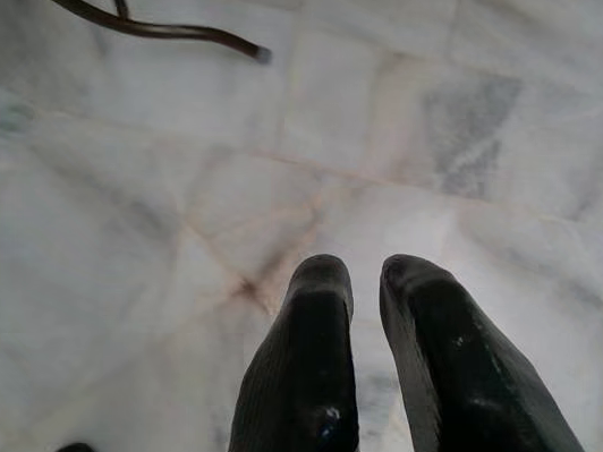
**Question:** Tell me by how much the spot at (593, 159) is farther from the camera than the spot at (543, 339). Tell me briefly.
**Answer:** 104 millimetres farther.

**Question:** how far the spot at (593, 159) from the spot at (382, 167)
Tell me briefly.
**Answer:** I get 374 millimetres.

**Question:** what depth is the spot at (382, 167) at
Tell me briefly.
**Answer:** 768 millimetres, roughly.

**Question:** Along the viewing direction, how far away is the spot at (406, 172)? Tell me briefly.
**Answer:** 764 millimetres, roughly.

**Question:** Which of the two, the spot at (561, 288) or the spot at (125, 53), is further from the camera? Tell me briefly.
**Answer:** It would be the spot at (125, 53).

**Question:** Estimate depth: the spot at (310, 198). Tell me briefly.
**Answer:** I'd say 750 millimetres.

